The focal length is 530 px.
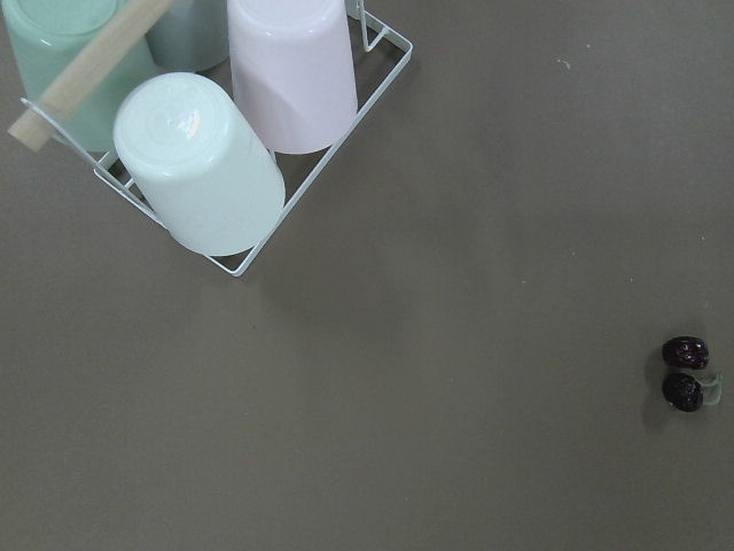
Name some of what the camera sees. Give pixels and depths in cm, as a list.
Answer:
- cup rack [319,167]: 40.5 cm

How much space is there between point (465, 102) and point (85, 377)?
1.151ft

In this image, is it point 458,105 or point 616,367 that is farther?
point 458,105

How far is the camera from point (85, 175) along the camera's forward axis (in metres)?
0.400

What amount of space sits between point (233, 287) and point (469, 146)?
0.696ft

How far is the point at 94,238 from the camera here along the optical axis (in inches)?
15.46

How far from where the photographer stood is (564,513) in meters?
0.377

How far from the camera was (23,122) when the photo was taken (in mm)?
222

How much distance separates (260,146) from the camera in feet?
0.938

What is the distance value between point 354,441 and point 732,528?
0.279 meters

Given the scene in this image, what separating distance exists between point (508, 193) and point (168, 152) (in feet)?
0.872

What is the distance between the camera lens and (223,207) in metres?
0.268

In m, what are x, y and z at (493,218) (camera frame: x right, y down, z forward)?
(0.097, -0.046, 0.411)

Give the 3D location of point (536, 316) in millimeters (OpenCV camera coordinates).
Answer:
(126, 28, 400)

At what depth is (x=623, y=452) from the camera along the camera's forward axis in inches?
15.20

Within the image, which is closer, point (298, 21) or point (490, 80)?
point (298, 21)

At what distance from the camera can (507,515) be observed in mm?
375
